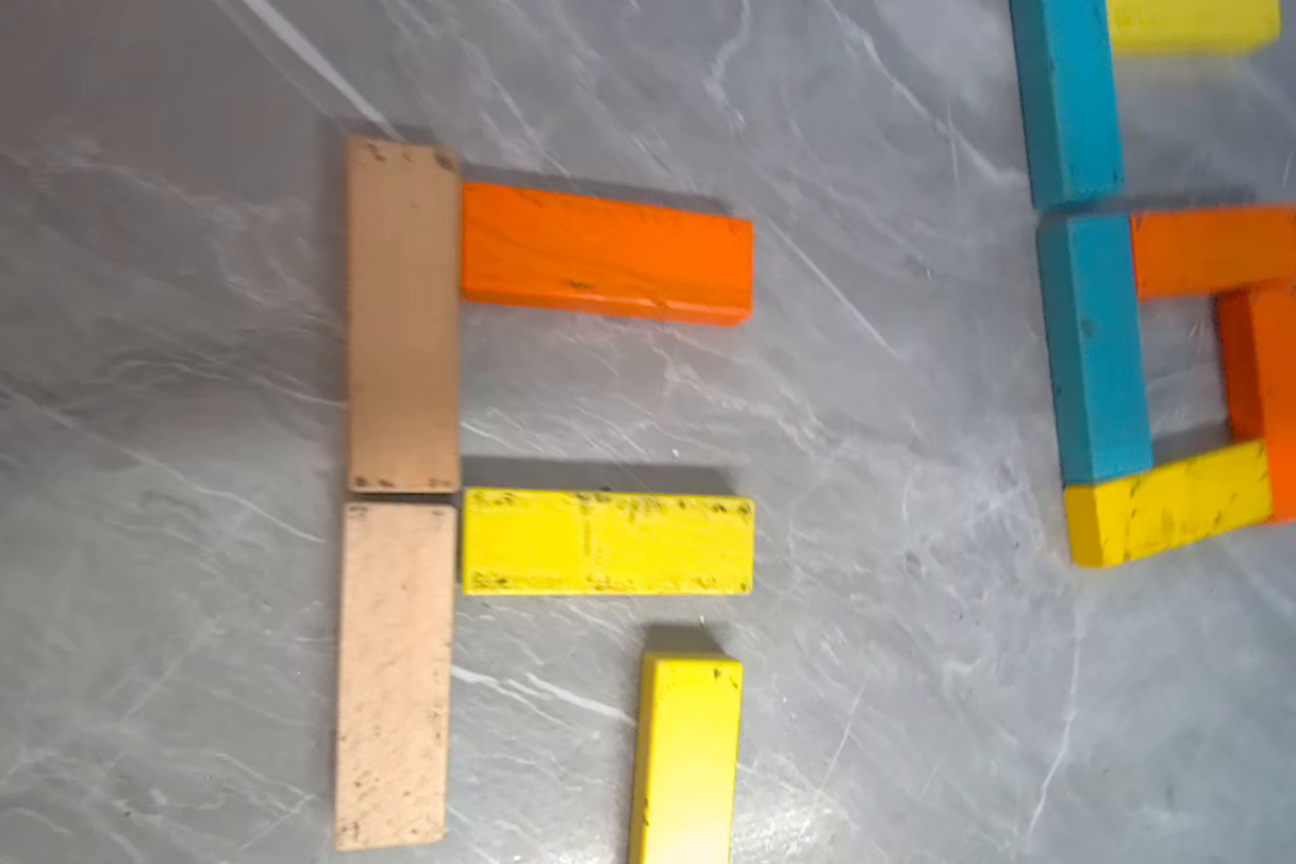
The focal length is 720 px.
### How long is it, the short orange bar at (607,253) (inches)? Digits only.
3.4

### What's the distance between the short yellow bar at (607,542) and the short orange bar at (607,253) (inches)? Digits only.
3.1

